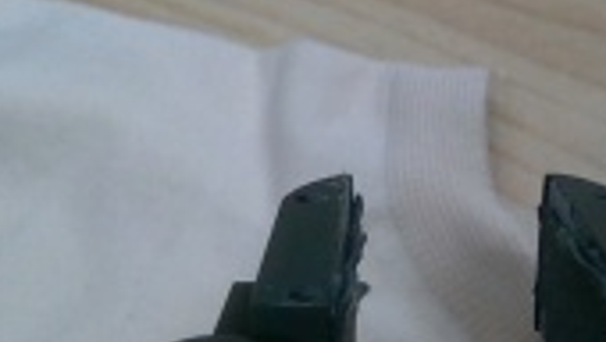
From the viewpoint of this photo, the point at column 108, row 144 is 16 cm away.
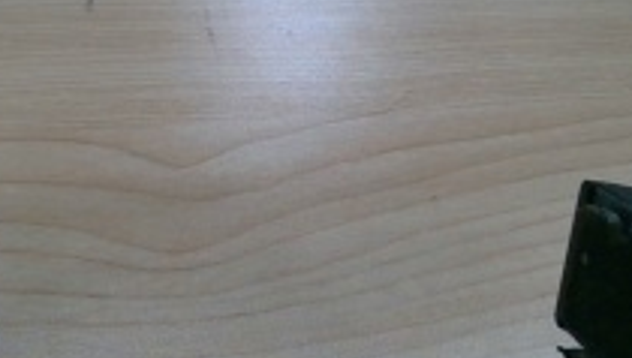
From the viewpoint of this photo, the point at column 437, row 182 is 16 cm away.
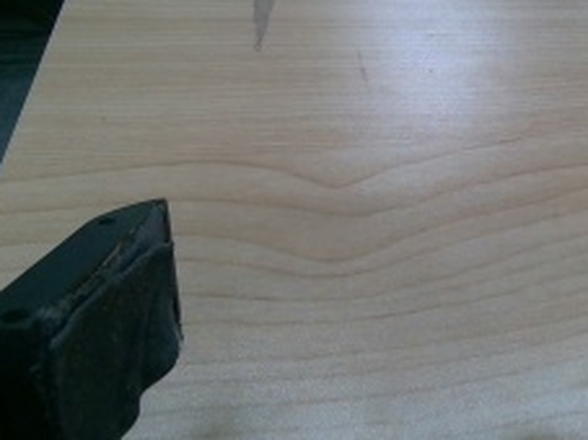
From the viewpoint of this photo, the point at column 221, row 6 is 21 cm away.
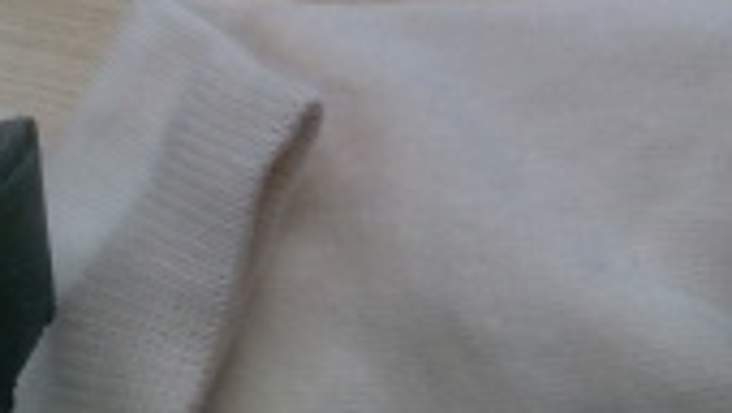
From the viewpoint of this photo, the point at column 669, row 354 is 10 cm away.
